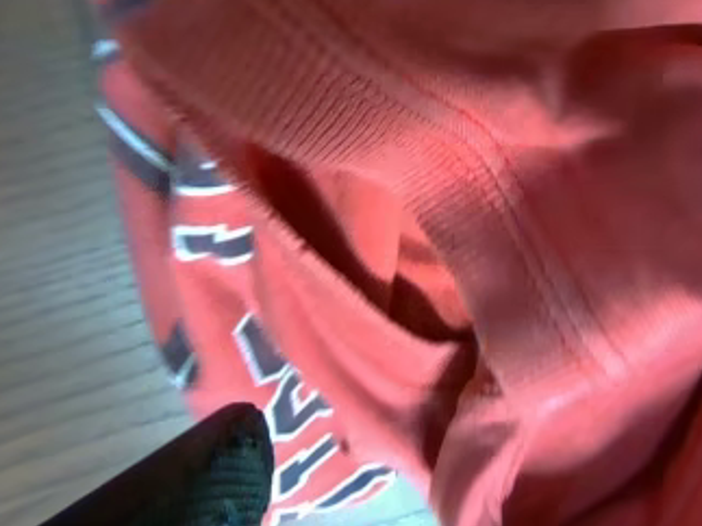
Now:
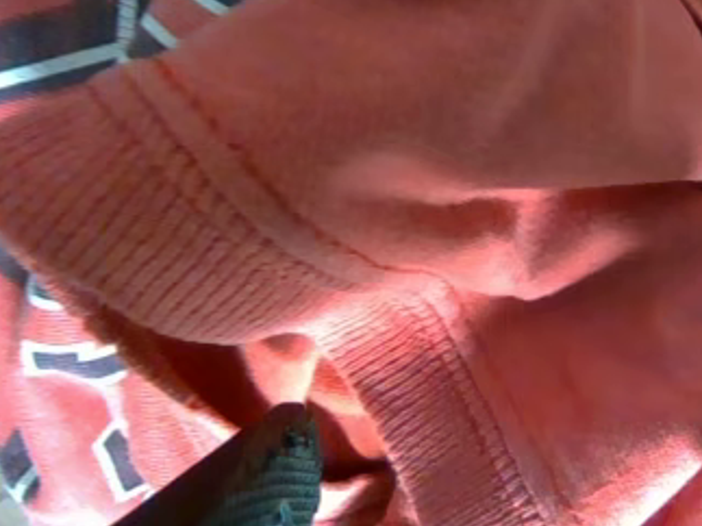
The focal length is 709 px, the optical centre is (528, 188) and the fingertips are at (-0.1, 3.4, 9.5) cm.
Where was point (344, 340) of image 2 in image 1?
[414, 187]
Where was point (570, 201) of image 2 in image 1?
[584, 56]
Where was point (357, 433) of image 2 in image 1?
[444, 304]
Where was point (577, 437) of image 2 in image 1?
[608, 268]
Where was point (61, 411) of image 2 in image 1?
[207, 296]
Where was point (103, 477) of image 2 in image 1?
[244, 361]
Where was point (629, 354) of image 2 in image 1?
[647, 193]
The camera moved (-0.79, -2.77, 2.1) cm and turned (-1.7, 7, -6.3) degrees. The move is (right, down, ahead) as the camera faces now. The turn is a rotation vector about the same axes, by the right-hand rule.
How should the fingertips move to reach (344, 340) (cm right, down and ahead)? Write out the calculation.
Match in image 1: (414, 187)
Lens distortion: small
With the camera's turn undone = (414, 187) rotated by (1.7, -7, 6.3) degrees = (325, 148)
Disparity in y = 148 − 340 = -192 px
Pixels from centre = 148 − 188 = -40 px
Depth = (focal length × move down − pixels from centre × move ahead) / disparity = (709 × (-2.77) − (-40) × 2.1) / (-192) = (-1963.93 − (-84)) / (-192) = -1879.93 / (-192) = 9.8 cm
Right of the camera = (x − centre x) × depth / focal length = (344 − 528) × 9.8 / 709 = -2.5 cm
Down from the camera = (y − centre y) × depth / focal length = (340 − 188) × 9.8 / 709 = 2.1 cm
Offset = (right, down, depth) − fingertips = (-2.5, 2.1, 9.8) − (-0.1, 3.4, 9.5) = (-2.4, -1.3, 0.3) cm
Would the fingertips close on that exact spot? maybe
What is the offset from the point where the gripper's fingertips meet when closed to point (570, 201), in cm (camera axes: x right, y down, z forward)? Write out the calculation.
Match in image 1: (584, 56)
Lens distortion: small
With the camera's turn undone = (584, 56) rotated by (1.7, -7, 6.3) degrees = (513, 37)
Disparity in y = 37 − 201 = -164 px
Pixels from centre = 37 − 188 = -151 px
Depth = (focal length × move down − pixels from centre × move ahead) / disparity = (709 × (-2.77) − (-151) × 2.1) / (-164) = (-1963.93 − (-317.1)) / (-164) = -1646.83 / (-164) = 10.0 cm
Right of the camera = (x − centre x) × depth / focal length = (570 − 528) × 10.0 / 709 = 0.6 cm
Down from the camera = (y − centre y) × depth / focal length = (201 − 188) × 10.0 / 709 = 0.2 cm
Offset = (right, down, depth) − fingertips = (0.6, 0.2, 10.0) − (-0.1, 3.4, 9.5) = (0.7, -3.2, 0.5) cm
Would the fingertips close on that exact spot? no
